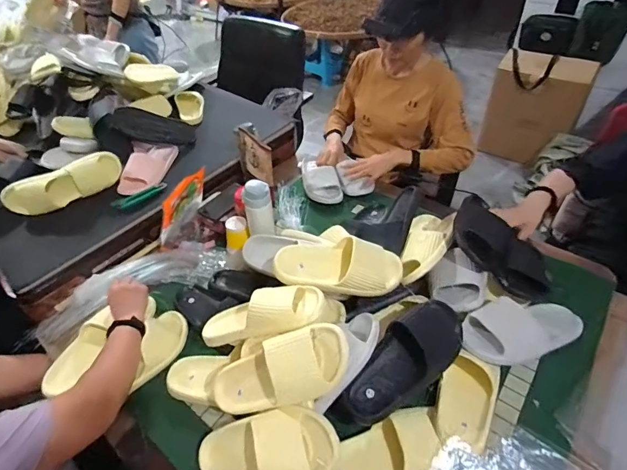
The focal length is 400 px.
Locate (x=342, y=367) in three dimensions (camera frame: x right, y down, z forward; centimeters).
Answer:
(4.1, 20.2, 63.5)

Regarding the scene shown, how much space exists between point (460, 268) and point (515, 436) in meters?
0.294

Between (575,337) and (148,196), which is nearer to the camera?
(575,337)

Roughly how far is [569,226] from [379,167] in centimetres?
55.5

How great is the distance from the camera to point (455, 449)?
666mm

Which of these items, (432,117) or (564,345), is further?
(432,117)

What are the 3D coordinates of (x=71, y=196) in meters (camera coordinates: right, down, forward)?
(-0.632, -0.103, 0.990)

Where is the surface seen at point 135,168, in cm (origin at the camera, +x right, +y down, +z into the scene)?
(-50.4, -19.0, 107.8)

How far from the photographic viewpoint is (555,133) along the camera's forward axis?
6.433 feet

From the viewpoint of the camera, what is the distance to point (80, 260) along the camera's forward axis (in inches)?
36.67

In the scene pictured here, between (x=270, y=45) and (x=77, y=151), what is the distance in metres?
0.907

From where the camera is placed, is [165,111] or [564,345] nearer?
[564,345]

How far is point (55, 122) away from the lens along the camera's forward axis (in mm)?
1048

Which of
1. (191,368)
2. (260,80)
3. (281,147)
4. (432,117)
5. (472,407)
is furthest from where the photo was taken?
(260,80)

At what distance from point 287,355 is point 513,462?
37.9 cm

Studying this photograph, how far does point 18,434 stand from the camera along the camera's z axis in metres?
0.504

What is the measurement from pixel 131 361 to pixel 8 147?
824 mm

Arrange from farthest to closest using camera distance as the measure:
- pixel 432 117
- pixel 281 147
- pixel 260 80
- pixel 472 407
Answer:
pixel 260 80 > pixel 281 147 > pixel 432 117 > pixel 472 407

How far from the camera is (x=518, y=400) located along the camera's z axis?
29.64 inches

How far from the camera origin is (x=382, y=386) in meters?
0.690

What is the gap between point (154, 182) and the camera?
1.088 metres

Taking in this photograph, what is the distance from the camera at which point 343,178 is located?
3.801 ft

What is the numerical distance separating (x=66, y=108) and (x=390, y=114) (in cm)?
103.3
